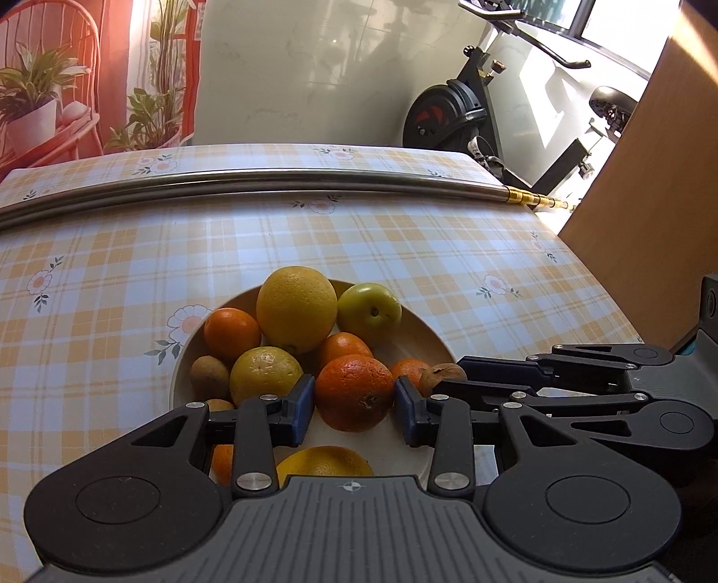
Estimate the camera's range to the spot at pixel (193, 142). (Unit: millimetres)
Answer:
1172 millimetres or so.
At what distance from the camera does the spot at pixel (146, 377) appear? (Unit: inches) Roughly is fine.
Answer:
Estimated at 8 inches.
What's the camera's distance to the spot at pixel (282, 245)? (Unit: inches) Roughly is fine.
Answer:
That's 12 inches.
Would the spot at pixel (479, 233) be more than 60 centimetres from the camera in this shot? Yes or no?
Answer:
No.
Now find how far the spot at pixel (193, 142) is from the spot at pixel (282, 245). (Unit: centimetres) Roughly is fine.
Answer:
I get 121 centimetres.
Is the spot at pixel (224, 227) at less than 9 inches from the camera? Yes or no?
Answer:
No.
